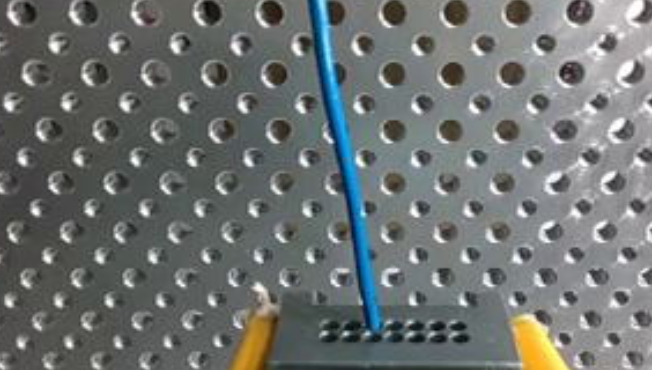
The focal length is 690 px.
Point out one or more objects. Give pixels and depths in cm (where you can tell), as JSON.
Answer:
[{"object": "thin blue cable", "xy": [341, 119]}, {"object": "shiny perforated metal table", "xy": [643, 167], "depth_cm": 24.4}, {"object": "small grey plastic connector block", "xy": [391, 336], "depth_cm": 12.1}]

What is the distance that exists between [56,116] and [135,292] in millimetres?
73

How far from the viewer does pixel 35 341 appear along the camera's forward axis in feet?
0.963

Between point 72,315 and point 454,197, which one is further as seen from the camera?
point 72,315

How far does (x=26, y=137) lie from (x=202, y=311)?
0.090 meters

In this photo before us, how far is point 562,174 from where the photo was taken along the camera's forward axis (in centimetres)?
25.2

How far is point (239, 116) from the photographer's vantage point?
248 millimetres

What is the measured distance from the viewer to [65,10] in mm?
239

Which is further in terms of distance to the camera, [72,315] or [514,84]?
[72,315]

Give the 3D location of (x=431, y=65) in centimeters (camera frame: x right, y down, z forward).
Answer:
(3.6, -4.0, 23.6)

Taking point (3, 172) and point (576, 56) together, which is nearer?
point (576, 56)

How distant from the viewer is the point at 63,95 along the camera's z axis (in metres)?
0.250

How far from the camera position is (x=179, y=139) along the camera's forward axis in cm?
25.3

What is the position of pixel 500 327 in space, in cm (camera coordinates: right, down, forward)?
(3.1, 2.5, 12.0)

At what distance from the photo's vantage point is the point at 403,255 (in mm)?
265

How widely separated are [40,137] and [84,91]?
0.025 metres

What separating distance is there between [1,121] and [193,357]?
0.116 meters

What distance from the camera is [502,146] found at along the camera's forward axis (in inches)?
9.64
